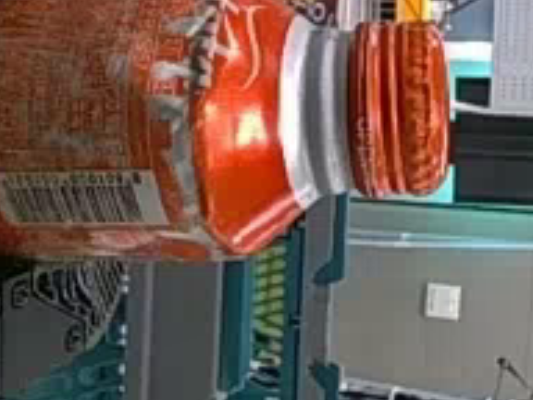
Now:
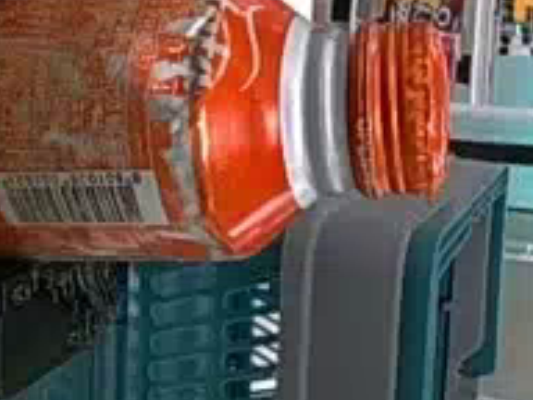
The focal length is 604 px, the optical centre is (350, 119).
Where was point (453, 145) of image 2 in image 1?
hidden
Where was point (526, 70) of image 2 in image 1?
hidden
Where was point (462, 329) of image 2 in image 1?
[316, 241]
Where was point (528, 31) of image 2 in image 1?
hidden
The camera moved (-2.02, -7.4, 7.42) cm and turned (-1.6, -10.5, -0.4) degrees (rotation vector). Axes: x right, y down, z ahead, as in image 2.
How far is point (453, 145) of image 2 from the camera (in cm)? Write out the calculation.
In image 1: hidden, so can't triangulate
Depth: about 148.4 cm
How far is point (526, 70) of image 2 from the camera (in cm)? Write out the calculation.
In image 1: hidden, so can't triangulate
Depth: about 198.2 cm
